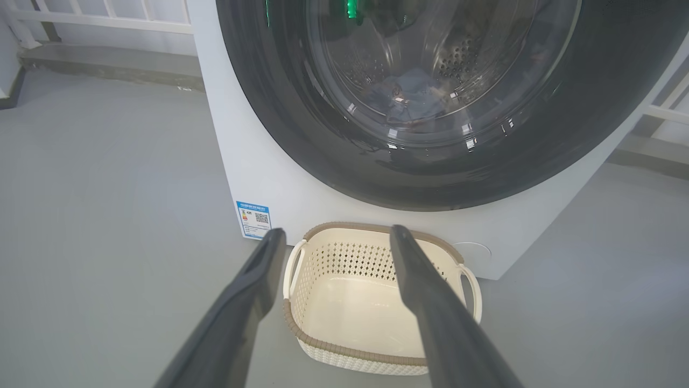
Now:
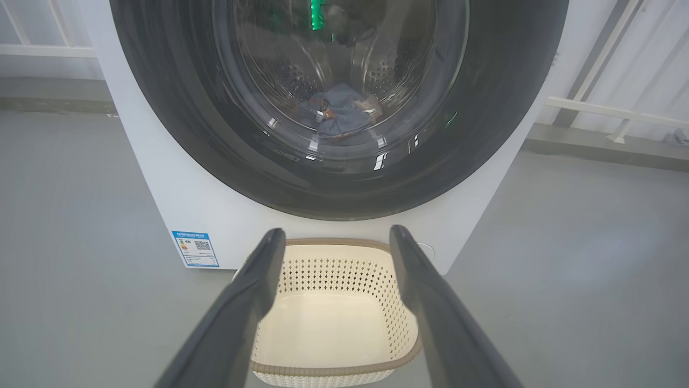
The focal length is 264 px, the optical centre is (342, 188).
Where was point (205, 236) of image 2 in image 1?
[266, 209]
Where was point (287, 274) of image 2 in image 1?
[337, 256]
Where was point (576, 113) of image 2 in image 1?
[660, 122]
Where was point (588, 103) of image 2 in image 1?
[678, 111]
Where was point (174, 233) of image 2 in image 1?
[238, 203]
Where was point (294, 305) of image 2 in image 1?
[339, 288]
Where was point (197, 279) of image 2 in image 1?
[252, 249]
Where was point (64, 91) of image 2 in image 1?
[142, 62]
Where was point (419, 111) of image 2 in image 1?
[502, 104]
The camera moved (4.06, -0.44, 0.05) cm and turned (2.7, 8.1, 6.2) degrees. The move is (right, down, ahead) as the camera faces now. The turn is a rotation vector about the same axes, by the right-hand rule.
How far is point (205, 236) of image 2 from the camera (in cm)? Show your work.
Match in image 1: (266, 209)
Lens distortion: small
Without the rotation = (266, 209) rotated by (-2.7, -8.1, -6.2) degrees = (227, 234)
Parallax in x = 227 - 205 = 22 px
Pixels from centre = 227 - 342 = -115 px
Depth = (focal length * move right - pixels from centre * move ahead) / parallax = (264 * 4.06 - (-115) * 0.05) / 22 = (1071.84 - (-5.75)) / 22 = 1077.59 / 22 = 49.0 cm
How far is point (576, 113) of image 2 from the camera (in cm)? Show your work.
Match in image 1: (660, 122)
Lens distortion: too large to triangulate
Depth by eye ~ 140.7 cm
